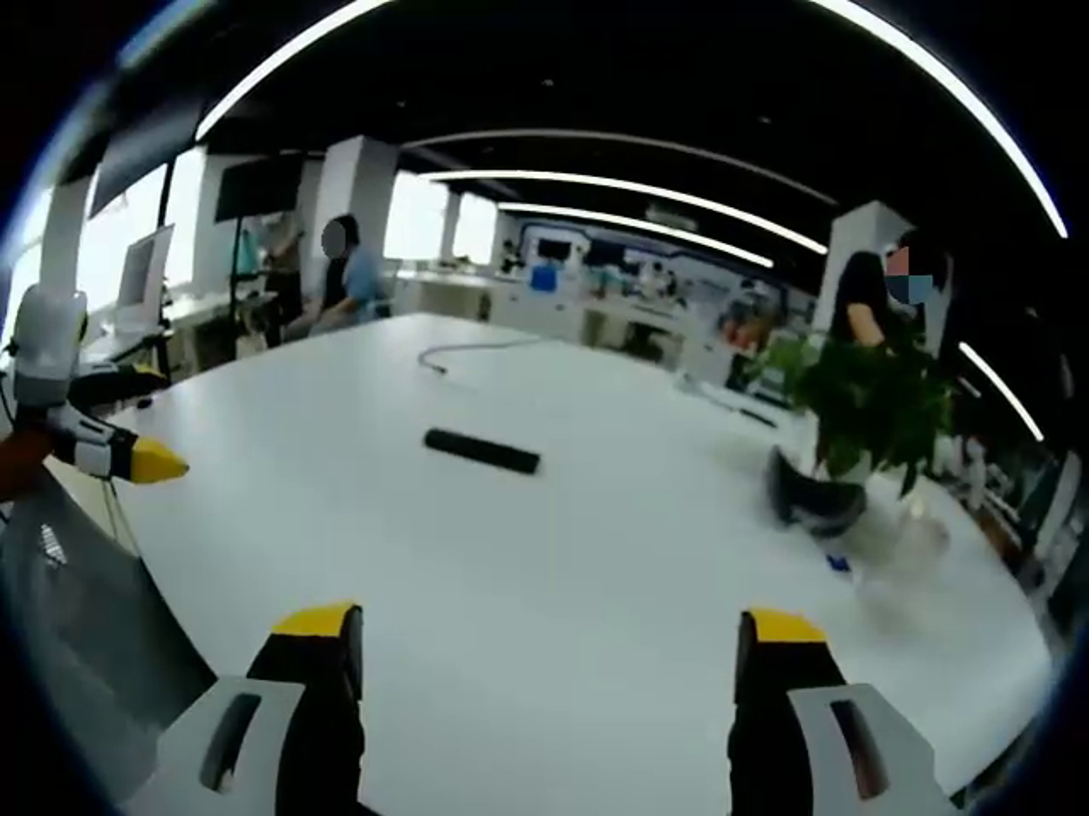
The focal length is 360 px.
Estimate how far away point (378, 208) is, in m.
3.195
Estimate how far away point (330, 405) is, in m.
0.497
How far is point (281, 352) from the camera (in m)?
0.680
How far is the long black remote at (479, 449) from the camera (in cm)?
46.7
